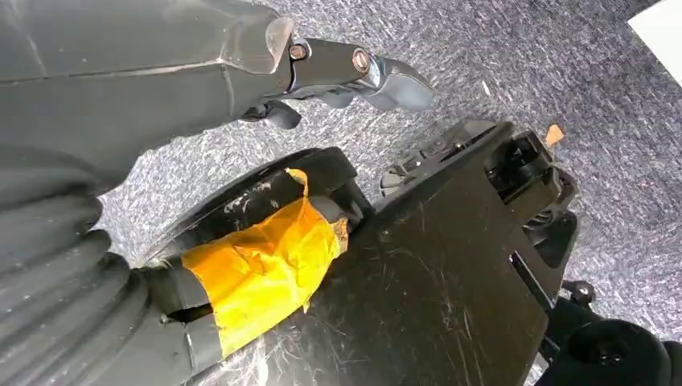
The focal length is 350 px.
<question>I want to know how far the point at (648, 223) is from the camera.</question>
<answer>~42.8cm.</answer>
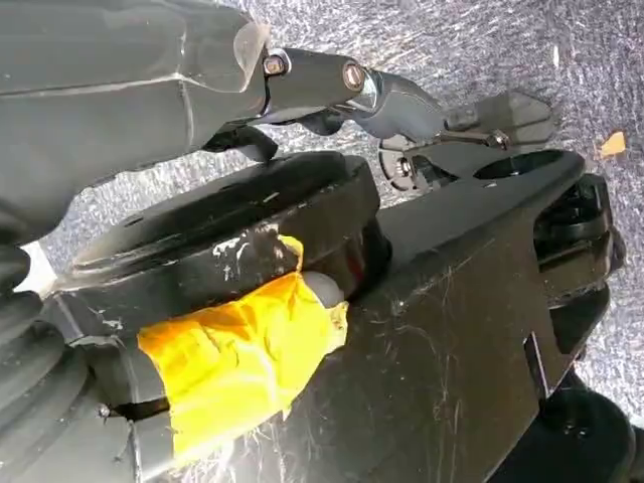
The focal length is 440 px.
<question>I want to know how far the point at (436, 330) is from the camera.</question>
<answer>~13.4cm.</answer>
